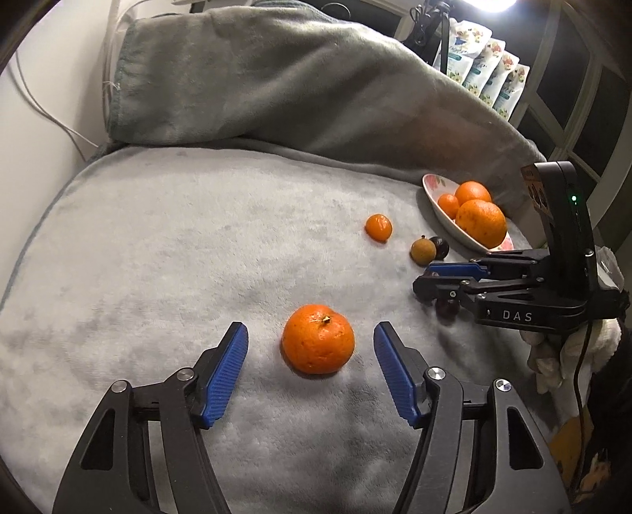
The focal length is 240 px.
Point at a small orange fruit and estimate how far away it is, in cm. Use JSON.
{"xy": [319, 339], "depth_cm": 11.5}
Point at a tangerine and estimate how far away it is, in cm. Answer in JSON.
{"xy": [481, 220], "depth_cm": 23.0}
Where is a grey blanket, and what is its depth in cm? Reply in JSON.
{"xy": [301, 79], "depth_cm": 22.1}
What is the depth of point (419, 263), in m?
0.22
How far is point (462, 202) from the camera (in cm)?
29.2
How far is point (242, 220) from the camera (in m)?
0.20
